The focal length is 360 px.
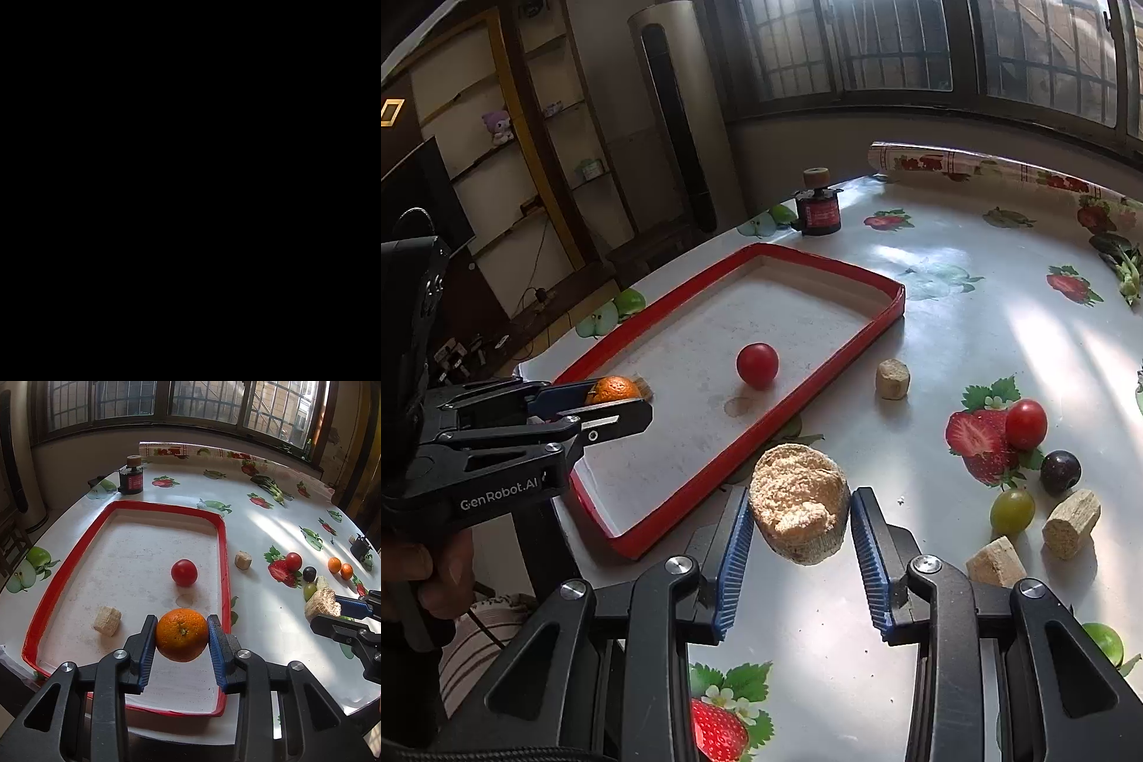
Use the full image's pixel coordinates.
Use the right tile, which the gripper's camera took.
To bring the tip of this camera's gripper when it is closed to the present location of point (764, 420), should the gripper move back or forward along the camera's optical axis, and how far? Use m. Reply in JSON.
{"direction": "forward", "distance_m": 0.094}

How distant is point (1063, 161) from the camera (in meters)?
0.72

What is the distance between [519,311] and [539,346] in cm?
50.7

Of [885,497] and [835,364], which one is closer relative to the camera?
[885,497]

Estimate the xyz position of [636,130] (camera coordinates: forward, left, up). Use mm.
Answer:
(1570, 737, 1401)

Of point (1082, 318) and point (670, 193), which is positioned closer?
point (1082, 318)

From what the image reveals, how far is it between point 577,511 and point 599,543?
0.105 feet

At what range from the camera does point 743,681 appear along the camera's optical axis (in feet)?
0.45

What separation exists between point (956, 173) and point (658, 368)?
580 millimetres

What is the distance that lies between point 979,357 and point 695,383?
0.24 metres

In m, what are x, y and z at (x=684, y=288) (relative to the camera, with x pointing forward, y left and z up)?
(0.377, 0.085, 0.100)

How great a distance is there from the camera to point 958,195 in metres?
0.50

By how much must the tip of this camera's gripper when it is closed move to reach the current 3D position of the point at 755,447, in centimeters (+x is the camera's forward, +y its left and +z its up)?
(10.4, 1.9, 0.2)

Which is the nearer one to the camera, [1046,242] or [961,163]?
[1046,242]

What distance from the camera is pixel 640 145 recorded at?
1.64m

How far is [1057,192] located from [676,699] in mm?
679

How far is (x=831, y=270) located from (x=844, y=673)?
33.5 centimetres

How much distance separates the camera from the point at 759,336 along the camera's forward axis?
323 millimetres

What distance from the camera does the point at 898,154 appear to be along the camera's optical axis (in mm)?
502

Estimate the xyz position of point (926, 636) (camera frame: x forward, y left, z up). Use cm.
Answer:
(5.6, -3.3, -5.3)

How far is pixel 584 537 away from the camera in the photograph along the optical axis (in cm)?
20.9

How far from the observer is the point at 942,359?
258 millimetres

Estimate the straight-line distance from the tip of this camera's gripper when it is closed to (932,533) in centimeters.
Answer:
10.0

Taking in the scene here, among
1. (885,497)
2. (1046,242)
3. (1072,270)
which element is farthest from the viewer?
(1046,242)

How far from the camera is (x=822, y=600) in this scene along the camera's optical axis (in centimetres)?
16.3

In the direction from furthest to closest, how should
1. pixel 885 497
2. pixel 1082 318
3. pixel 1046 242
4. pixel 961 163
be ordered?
pixel 961 163
pixel 1046 242
pixel 1082 318
pixel 885 497

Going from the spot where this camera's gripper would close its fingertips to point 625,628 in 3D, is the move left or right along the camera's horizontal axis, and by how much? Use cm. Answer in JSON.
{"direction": "left", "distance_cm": 4.6}
